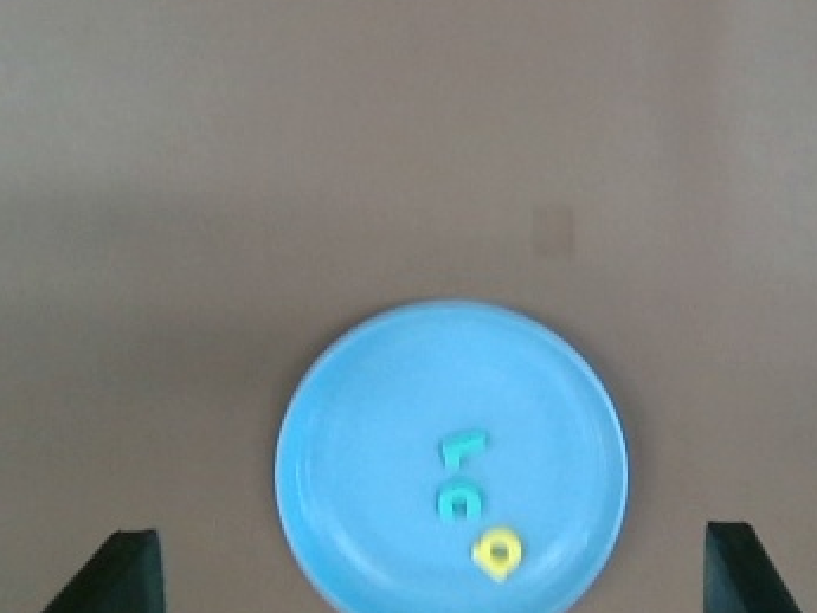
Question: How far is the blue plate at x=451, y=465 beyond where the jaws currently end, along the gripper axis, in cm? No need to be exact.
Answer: 36 cm

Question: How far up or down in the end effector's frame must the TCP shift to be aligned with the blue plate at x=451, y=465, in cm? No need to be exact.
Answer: down 12 cm

